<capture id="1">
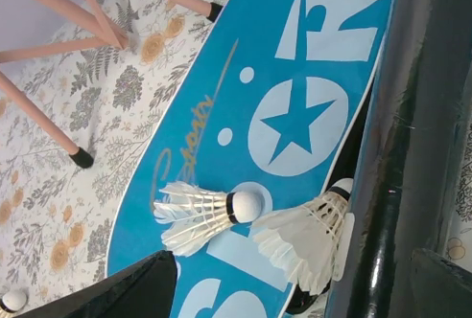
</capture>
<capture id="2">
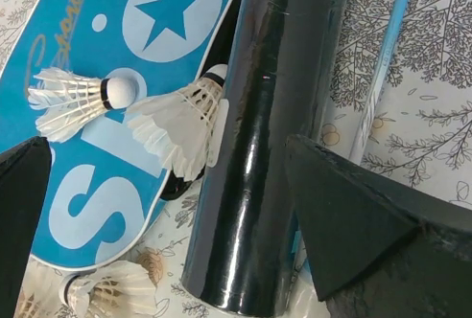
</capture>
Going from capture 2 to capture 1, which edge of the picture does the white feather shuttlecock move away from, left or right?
left
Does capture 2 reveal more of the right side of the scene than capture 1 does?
yes
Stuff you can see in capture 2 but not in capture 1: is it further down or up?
down
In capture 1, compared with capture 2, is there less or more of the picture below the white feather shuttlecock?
less
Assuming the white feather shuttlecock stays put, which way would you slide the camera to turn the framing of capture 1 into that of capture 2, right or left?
right
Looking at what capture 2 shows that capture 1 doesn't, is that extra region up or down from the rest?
down
